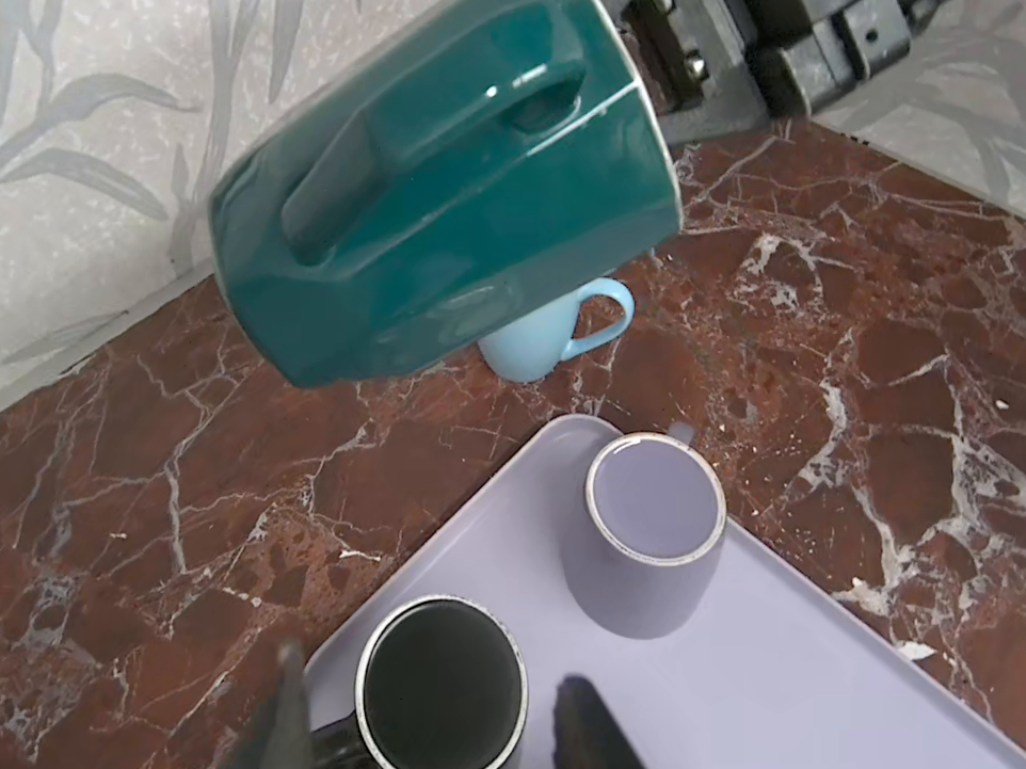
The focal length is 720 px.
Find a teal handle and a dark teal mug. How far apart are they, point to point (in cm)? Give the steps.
Teal handle: pixel (512, 68), depth ≈ 13.8 cm
Dark teal mug: pixel (469, 180), depth ≈ 15.6 cm
Offset in the image plane ≈ 1.8 cm
Depth offset = 15.6 - 13.8 = 1.8 cm
Straight-line distance = √(offset in the image plane² + depth offset²) = √(1.8² + 1.8²) = 2.5 cm
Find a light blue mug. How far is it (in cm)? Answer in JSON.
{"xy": [533, 345], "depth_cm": 50.6}
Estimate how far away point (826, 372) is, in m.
0.541
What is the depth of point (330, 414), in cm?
54.5
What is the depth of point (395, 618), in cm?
35.0
